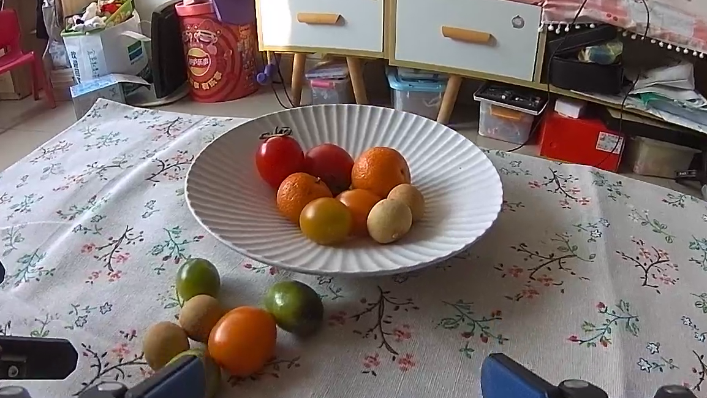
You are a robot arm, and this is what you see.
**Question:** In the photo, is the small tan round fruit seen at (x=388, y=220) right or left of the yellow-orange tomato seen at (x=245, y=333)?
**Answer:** right

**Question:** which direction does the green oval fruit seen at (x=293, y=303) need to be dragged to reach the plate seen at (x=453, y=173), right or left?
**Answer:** right

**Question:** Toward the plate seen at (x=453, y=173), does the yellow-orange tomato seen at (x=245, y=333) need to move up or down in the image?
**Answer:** up

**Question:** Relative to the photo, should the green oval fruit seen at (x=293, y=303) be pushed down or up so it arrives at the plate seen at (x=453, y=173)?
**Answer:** up

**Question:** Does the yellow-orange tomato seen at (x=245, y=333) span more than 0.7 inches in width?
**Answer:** yes

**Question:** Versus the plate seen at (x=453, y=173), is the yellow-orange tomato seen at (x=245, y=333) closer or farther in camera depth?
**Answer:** closer

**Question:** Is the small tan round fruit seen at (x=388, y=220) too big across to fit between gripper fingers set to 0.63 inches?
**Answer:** yes

